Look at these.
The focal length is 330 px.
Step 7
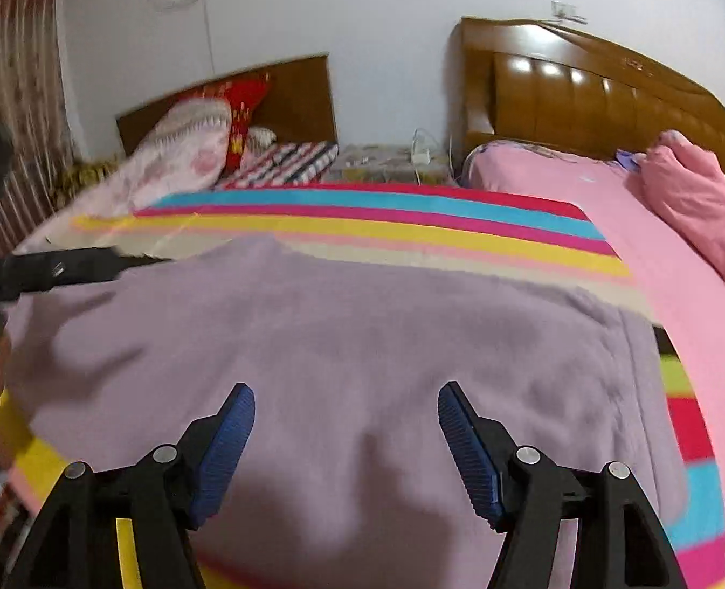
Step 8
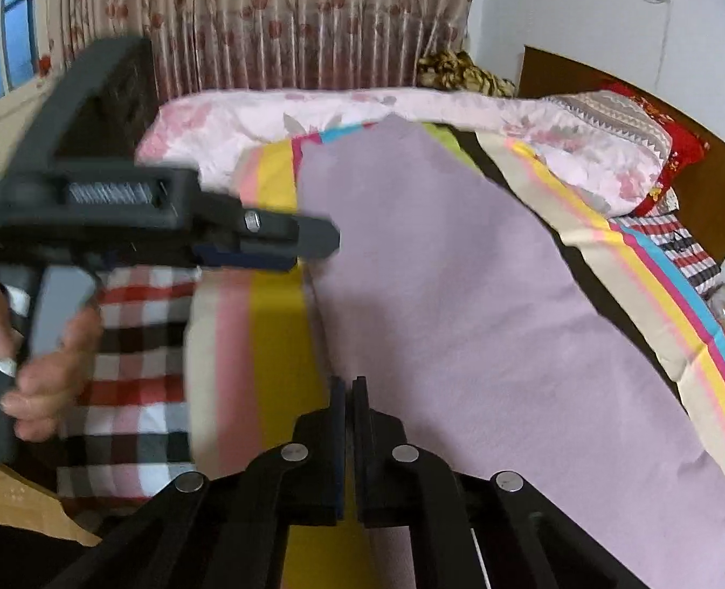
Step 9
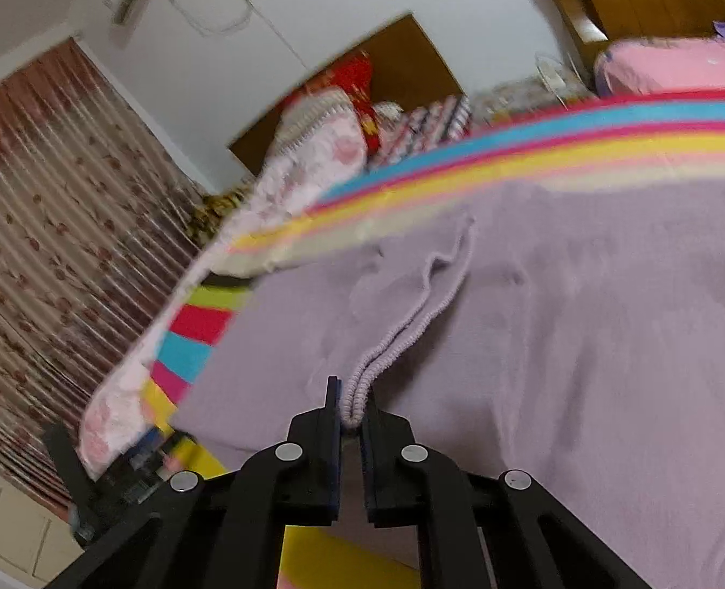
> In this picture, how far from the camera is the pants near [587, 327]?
Looks like 15.3 centimetres.
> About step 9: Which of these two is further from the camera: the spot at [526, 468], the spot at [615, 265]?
That's the spot at [615, 265].
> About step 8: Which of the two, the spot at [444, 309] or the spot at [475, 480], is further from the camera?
the spot at [444, 309]
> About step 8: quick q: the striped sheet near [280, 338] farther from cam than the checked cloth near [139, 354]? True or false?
False.
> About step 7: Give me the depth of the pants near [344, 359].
24.1 centimetres from the camera.
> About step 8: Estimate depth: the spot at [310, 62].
It's about 159.5 centimetres away.
